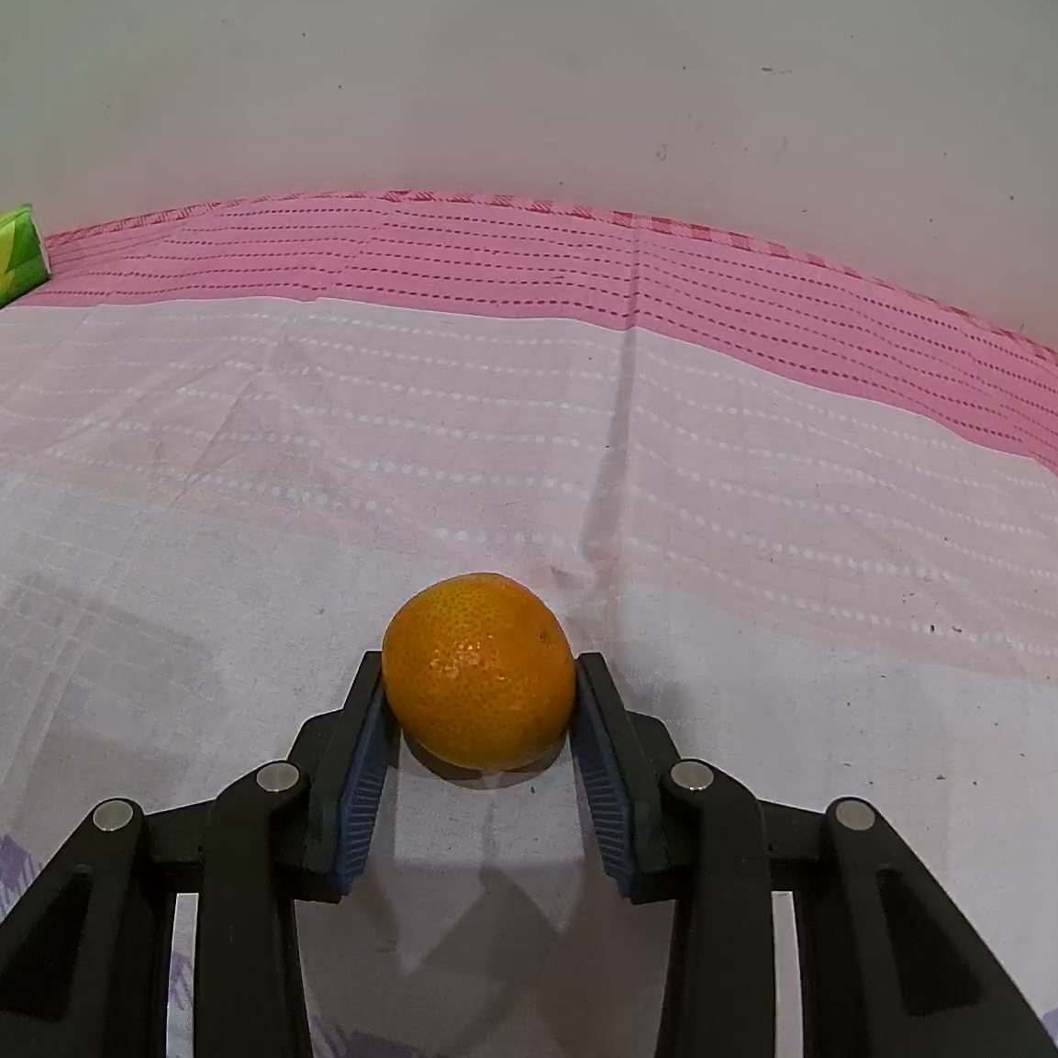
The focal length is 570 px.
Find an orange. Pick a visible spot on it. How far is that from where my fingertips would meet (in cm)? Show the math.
Where the fingertips would meet: at (486, 679), depth: about 12.9 cm
Orange: at (481, 670), depth: about 9.5 cm
Forward = object depth - fingertip depth = 9.5 - 12.9 = -3.4 cm
Right of the fingertips: about -0.1 cm
Down from the fingertips: about -1.1 cm
Total distance = sqrt(forward^2 + right^2 + down^2) = sqrt((-3.4)^2 + (-0.1)^2 + (-1.1)^2) = 3.6 cm
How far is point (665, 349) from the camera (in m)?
0.21
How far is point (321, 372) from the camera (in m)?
0.20
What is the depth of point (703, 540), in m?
0.15
